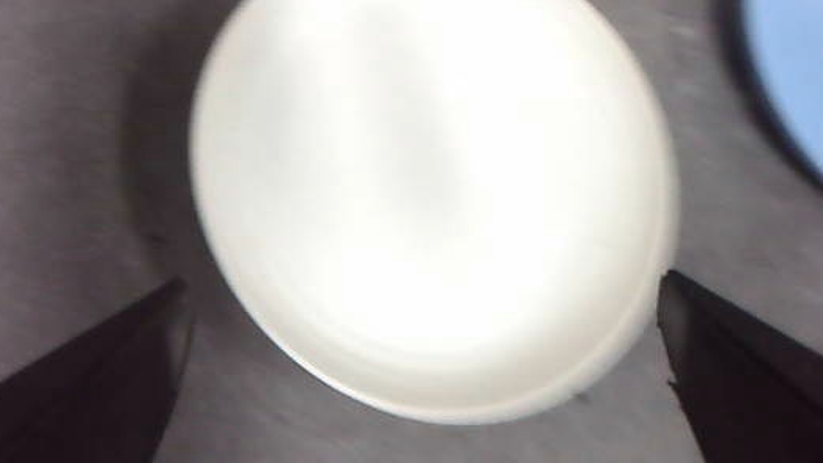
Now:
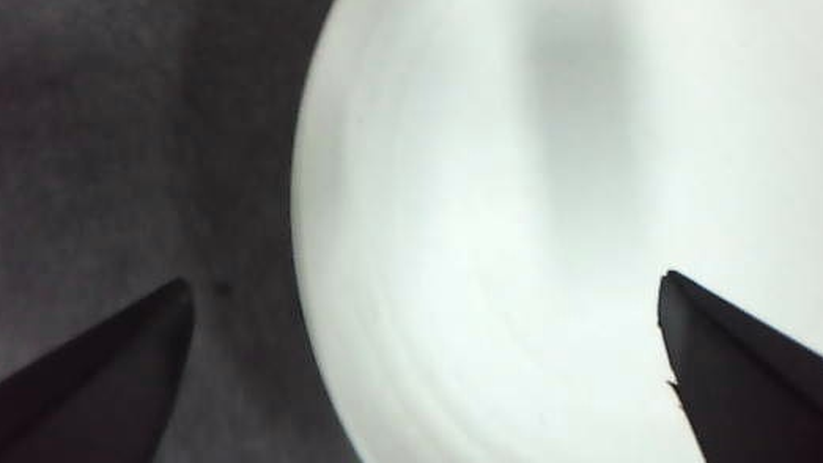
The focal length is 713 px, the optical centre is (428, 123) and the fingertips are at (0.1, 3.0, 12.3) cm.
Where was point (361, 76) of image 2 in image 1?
[236, 99]
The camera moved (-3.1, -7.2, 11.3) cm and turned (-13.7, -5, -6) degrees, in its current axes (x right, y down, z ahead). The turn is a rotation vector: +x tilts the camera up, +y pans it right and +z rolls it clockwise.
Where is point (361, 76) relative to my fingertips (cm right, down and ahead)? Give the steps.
Same point in image 1: (236, 99)
Lens distortion: small
With the camera's turn undone = (236, 99) rotated by (13.7, 5, 6) degrees = (308, -92)
Parallax in y = -92 - 76 = -168 px
Pixels from centre = -92 - 123 = -215 px
Depth = (focal length × move down - pixels from centre × move ahead) / parallax = (713 × (-7.2) - (-215) × 11.3) / (-168) = (-5133.6 - (-2429.5)) / (-168) = -2704.1 / (-168) = 16.1 cm
Right of the camera = (x - centre x) × depth / focal length = (361 - 428) × 16.1 / 713 = -1.5 cm
Down from the camera = (y - centre y) × depth / focal length = (76 - 123) × 16.1 / 713 = -1.1 cm
From the fingertips = (right, down, depth) - fingertips = (-1.5, -1.1, 16.1) - (0.1, 3.0, 12.3) = (-1.6, -4.1, 3.8) cm
Between the fingers? no
